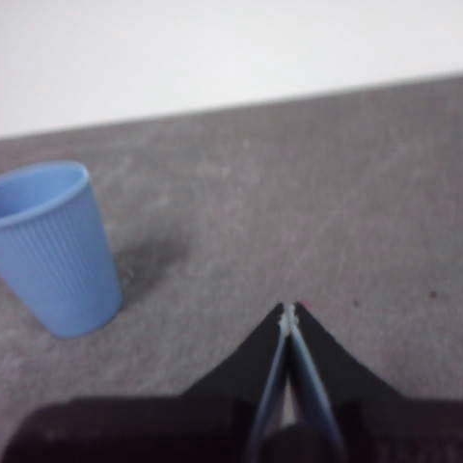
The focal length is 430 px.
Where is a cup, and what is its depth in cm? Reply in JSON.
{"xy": [38, 229], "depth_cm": 24.9}
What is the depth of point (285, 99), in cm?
72.0
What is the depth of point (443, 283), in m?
0.303
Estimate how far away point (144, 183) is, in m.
0.523
